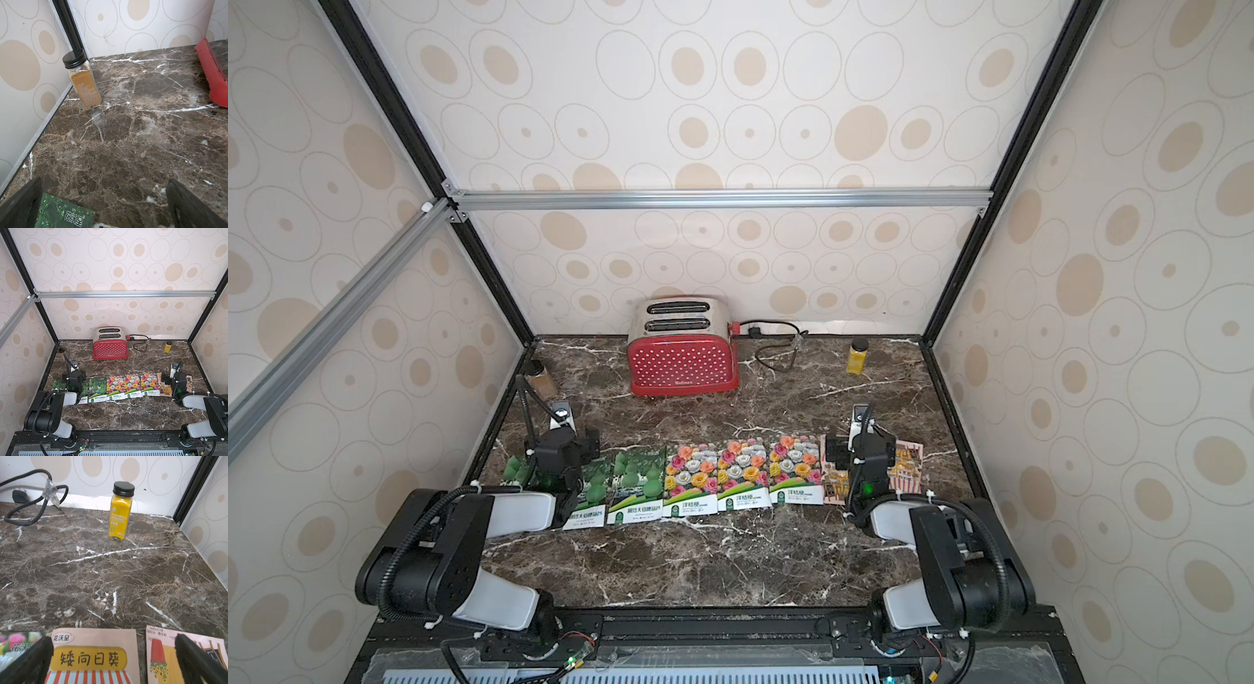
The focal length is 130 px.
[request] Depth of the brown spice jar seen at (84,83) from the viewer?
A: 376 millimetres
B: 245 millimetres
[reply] B
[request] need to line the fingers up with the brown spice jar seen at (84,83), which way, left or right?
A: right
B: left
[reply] B
